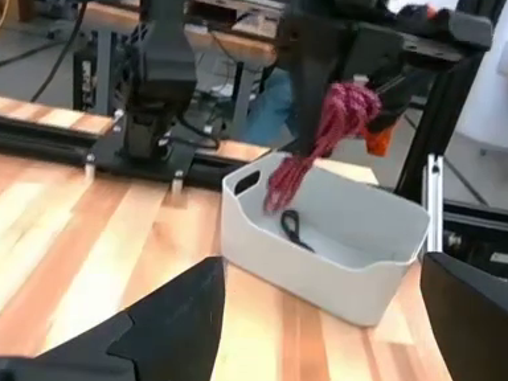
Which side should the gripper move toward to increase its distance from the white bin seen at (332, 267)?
Left
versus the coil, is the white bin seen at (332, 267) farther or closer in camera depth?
Farther
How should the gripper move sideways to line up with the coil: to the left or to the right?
Right
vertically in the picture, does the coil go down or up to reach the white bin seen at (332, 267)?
Down
